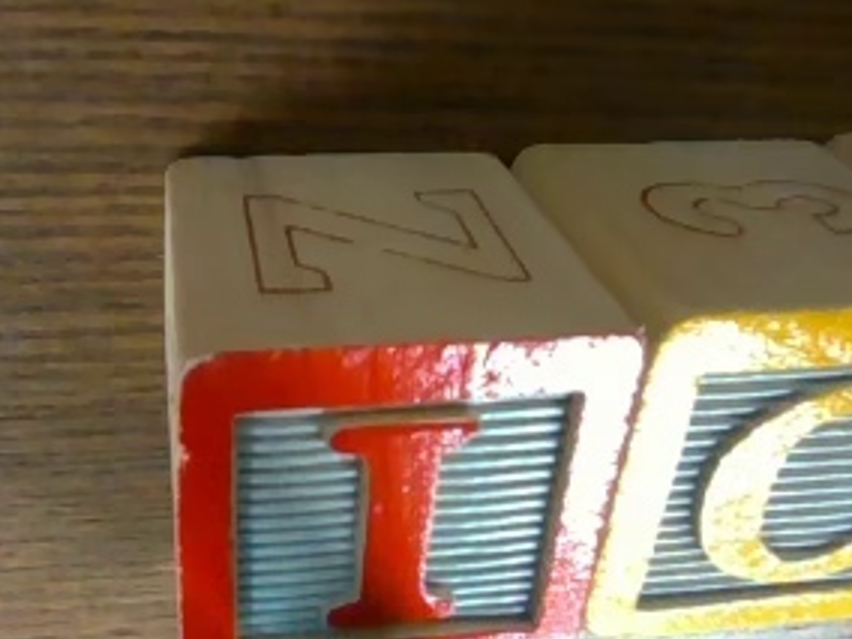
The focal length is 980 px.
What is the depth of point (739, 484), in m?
0.069
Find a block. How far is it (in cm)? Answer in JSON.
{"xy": [850, 334], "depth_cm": 6.3}
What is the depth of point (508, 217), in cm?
7.4
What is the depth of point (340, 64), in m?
0.081
